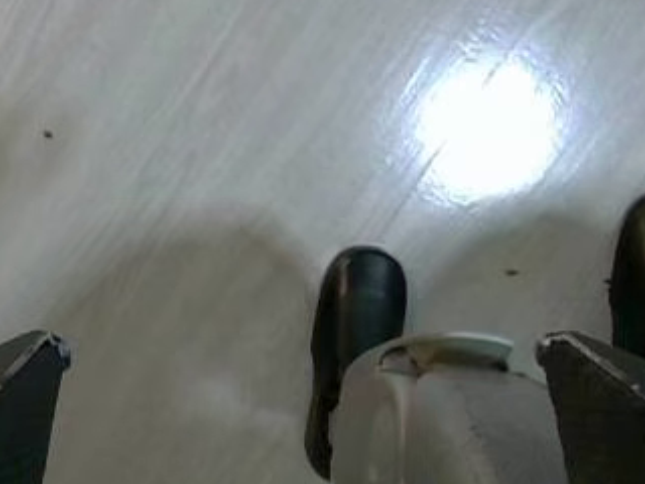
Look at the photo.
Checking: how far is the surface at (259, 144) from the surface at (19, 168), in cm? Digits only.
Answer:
19.3
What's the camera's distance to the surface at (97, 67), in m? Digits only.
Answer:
0.631
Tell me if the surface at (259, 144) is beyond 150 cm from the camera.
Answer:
No.
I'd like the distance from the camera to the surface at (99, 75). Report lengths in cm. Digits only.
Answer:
63.2
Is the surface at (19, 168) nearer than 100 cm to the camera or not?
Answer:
Yes.
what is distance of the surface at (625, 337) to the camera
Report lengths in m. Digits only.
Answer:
0.672
